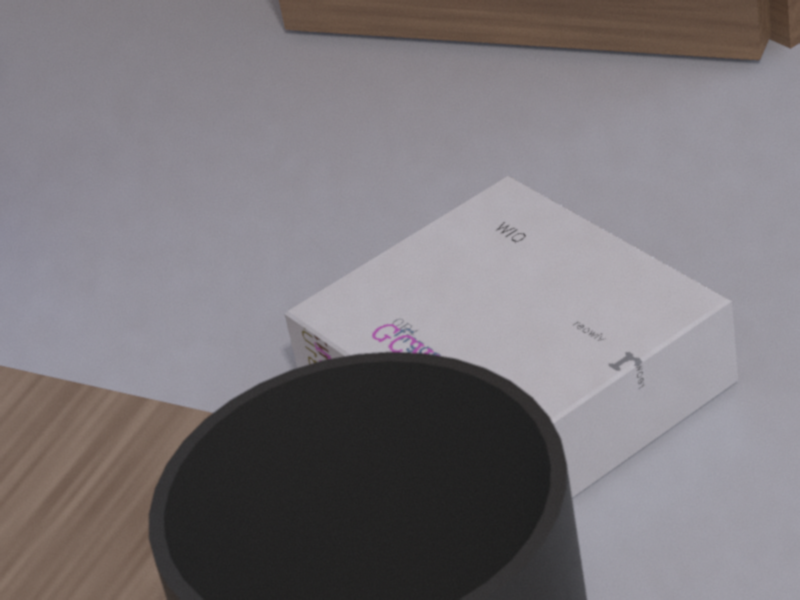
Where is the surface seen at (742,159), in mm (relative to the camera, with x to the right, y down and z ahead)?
(98, -40, 630)

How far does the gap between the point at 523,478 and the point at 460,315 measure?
4.53 inches

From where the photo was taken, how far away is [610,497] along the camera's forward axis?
20.87 inches

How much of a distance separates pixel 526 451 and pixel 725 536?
100mm

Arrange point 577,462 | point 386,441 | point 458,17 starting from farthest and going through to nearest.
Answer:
1. point 458,17
2. point 577,462
3. point 386,441

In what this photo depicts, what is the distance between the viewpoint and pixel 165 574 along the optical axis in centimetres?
40.2

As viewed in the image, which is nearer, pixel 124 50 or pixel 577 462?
pixel 577 462

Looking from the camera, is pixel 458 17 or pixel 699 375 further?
pixel 458 17

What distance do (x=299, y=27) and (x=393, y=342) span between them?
0.665 ft

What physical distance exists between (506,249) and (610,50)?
0.136 m

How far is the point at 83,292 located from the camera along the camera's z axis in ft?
2.065

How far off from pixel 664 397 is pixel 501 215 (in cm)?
7.3

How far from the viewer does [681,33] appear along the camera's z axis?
0.668 m

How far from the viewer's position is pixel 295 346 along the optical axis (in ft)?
1.862

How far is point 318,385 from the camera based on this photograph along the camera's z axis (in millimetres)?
443

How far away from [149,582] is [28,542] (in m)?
0.038

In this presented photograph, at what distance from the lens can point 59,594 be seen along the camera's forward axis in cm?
53.3

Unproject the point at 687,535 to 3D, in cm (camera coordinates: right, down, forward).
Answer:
(6.8, 5.5, 51.6)

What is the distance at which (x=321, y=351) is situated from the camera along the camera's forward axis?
556 millimetres

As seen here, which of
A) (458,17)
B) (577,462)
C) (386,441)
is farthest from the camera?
(458,17)

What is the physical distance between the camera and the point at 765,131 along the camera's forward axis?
639 mm

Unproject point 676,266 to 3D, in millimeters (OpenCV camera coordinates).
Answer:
(75, -9, 596)

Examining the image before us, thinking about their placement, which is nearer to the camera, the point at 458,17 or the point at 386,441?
the point at 386,441
